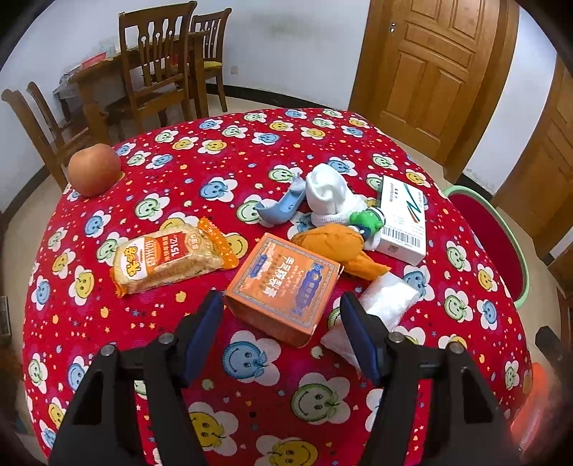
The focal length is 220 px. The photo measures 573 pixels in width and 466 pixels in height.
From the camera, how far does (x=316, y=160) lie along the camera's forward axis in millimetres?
254

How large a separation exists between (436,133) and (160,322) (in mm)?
1935

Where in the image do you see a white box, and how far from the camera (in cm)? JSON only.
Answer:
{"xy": [403, 220], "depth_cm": 17.6}

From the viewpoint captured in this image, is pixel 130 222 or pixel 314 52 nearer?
pixel 130 222

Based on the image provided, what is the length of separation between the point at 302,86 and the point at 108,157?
1.716 metres

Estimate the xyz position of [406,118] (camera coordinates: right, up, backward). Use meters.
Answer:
(0.965, 0.939, -1.361)

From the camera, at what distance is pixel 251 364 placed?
122 millimetres

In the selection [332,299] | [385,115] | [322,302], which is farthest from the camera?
[385,115]

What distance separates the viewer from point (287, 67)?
54.62 inches

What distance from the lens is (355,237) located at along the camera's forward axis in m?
0.123

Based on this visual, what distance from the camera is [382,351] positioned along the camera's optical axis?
0.223ft

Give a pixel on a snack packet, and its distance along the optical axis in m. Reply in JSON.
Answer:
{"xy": [168, 256], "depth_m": 0.140}

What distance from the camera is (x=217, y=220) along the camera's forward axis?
187 mm

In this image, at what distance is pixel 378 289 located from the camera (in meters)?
0.131

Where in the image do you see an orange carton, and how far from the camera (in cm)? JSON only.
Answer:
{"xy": [283, 287], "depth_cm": 10.7}

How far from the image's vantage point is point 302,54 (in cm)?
124.3

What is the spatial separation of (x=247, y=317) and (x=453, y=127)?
6.198 ft

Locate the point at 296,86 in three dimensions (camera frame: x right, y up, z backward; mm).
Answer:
(102, 1211, -1482)

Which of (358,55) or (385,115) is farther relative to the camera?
(385,115)

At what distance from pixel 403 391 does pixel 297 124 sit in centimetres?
34.5
